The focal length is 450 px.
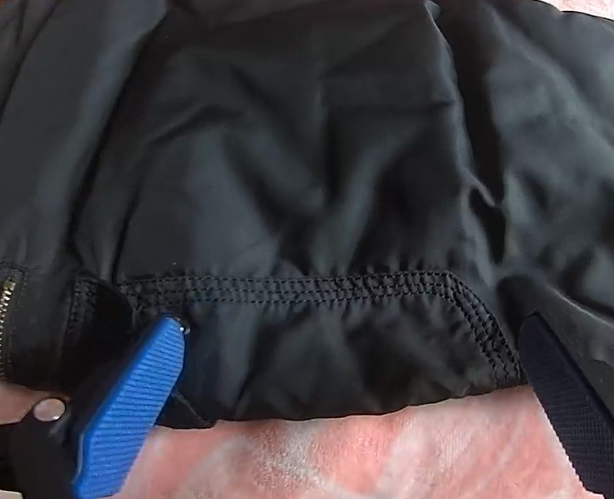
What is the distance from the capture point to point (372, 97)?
0.513 ft

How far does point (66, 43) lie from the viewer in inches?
7.12

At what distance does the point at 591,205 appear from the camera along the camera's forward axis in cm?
14.4

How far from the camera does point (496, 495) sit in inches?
4.99

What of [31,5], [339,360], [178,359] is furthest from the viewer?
[31,5]

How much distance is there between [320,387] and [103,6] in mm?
209

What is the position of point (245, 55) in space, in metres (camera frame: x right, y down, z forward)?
(-0.027, -0.078, 0.167)

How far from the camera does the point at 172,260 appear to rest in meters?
0.144

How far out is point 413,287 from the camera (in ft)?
0.469

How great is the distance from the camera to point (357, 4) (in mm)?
178

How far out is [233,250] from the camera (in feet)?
0.482

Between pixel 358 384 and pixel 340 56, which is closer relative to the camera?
pixel 358 384

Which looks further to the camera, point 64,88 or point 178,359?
point 64,88

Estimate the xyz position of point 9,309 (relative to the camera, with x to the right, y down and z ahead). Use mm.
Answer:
(-110, 26, 136)

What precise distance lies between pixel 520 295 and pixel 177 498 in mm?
136

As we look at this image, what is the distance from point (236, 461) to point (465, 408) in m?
0.079

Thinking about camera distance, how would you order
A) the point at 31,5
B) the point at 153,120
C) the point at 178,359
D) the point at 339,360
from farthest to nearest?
the point at 31,5
the point at 153,120
the point at 339,360
the point at 178,359

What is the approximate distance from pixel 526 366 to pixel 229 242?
0.328 ft

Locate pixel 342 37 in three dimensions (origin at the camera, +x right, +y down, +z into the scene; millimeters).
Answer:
(14, -86, 166)

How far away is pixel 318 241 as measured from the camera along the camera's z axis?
0.148 m

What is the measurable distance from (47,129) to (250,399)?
0.461 feet

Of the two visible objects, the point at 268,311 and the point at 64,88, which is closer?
the point at 268,311

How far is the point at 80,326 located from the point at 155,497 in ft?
0.208
